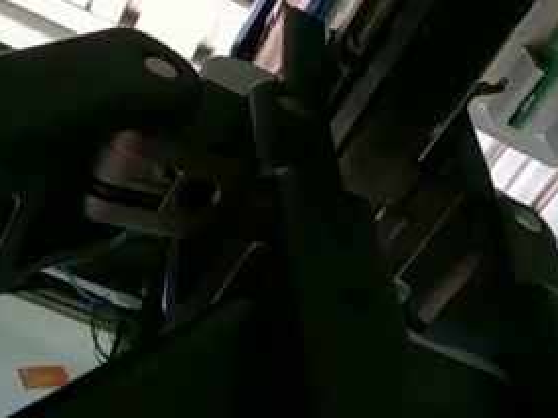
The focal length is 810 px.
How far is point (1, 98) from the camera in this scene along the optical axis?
92mm

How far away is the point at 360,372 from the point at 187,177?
1.72 inches

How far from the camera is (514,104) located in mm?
369

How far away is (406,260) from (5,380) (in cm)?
148.3

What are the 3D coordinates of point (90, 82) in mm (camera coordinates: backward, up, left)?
(-101, 16, 24)

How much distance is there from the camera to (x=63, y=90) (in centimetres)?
9.7

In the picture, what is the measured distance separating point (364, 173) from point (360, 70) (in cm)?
1.7

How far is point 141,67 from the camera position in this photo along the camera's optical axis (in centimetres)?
10.8

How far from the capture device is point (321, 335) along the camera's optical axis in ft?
0.255

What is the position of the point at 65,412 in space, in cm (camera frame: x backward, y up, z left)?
(-6.8, -1.7, 1.8)

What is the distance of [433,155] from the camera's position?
138 mm

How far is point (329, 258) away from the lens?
0.289 feet

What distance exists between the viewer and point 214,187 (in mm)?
111

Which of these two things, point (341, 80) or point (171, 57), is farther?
point (341, 80)

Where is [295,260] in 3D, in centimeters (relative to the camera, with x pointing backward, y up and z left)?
(-8.6, -0.5, -0.2)

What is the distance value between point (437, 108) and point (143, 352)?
0.240 feet

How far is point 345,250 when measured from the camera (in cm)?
9.0
